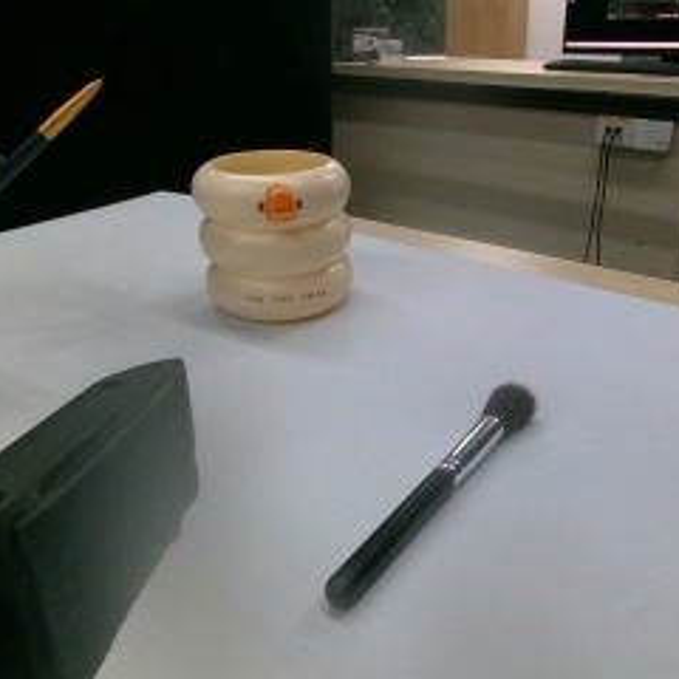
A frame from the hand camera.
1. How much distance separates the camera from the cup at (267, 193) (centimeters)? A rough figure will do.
Roughly 37 centimeters from the viewpoint.
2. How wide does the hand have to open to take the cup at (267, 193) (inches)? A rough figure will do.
roughly 4 inches
